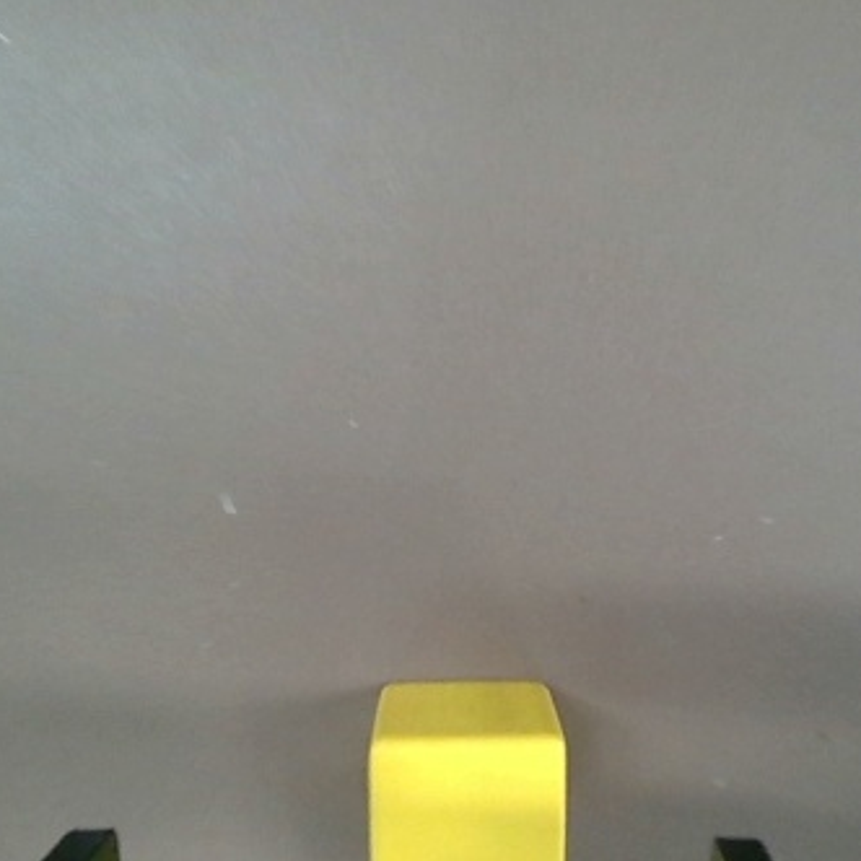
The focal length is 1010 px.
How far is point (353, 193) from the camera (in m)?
0.282
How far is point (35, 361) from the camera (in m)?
0.287
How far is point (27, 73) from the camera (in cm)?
27.7
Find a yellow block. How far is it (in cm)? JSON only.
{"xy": [465, 753], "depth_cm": 24.3}
